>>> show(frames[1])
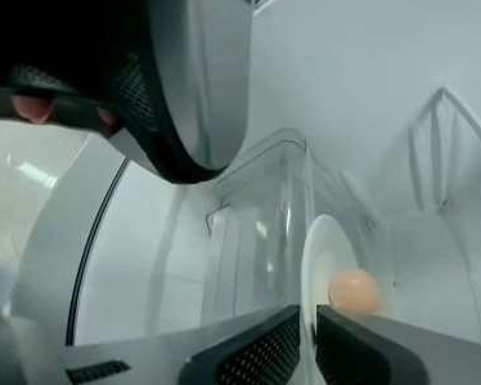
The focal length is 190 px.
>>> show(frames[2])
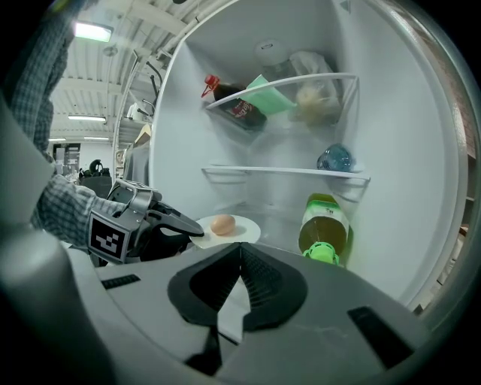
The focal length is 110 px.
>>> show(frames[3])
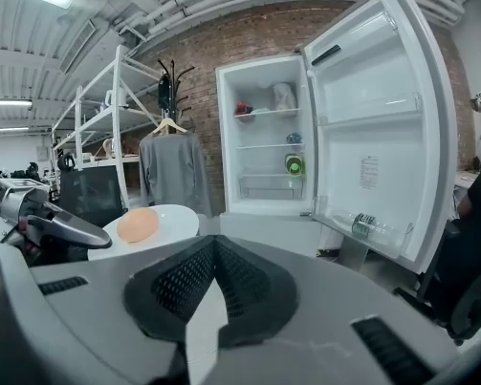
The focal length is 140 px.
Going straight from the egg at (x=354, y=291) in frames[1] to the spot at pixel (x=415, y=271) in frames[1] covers 0.289 meters.
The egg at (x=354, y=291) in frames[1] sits 0.117 meters from the camera.
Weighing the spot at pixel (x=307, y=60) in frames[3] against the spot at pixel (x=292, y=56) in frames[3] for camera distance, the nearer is the spot at pixel (x=307, y=60) in frames[3].
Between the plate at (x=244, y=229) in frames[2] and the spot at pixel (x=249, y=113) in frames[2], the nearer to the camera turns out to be the plate at (x=244, y=229) in frames[2].
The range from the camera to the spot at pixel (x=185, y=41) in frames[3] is 0.882 meters.
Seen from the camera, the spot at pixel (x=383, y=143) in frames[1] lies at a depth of 0.198 meters.
